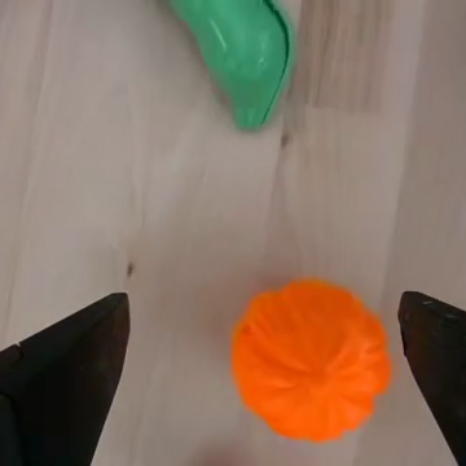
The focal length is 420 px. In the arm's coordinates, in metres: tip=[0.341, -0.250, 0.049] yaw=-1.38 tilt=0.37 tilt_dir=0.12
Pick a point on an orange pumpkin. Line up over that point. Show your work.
Orange pumpkin: at (312, 366)
Going straight down, the gripper lands at: (243, 297)
Offset right in the picture ≈ 0.016 m
Offset up in the picture ≈ -0.015 m
Picture right, in the arm's axes = (cos(yaw), sin(yaw)) = (cos(-1.38), sin(-1.38)) = (0.190, -0.982)
Picture up, in the arm's axes = (-sin(yaw), cos(yaw)) = (0.982, 0.190)
Move = offset right · picture right + offset up · picture up = 0.016 · (0.190, -0.982) + (-0.015) · (0.982, 0.190) = (-0.012, -0.019) m
Target = tip + move = (0.341, -0.250) + (-0.012, -0.019) = (0.329, -0.269) m
Length of the move = √((-0.012)² + (-0.019)²) = 0.022 m
Lined up before the move (within 0.02 m)? 0.022 ≥ 0.02, so no
